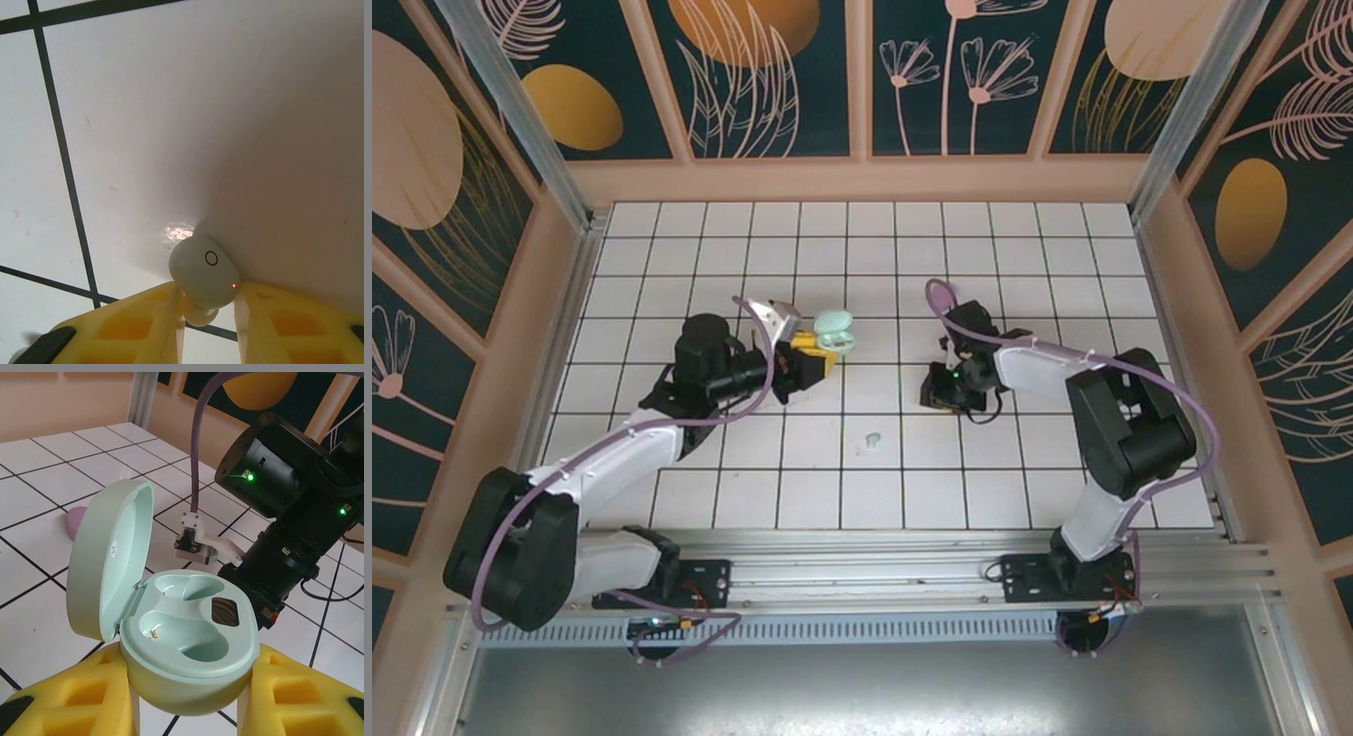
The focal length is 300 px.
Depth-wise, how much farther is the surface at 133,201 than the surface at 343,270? 2.5 cm.
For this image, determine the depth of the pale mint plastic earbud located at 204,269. 8.5 cm.
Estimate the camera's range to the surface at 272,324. 6.4 cm.
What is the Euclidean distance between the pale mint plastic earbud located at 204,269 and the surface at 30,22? 9.0 cm.
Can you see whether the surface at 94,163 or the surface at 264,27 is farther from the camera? The surface at 94,163.
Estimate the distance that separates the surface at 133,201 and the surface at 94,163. 1.8 cm.
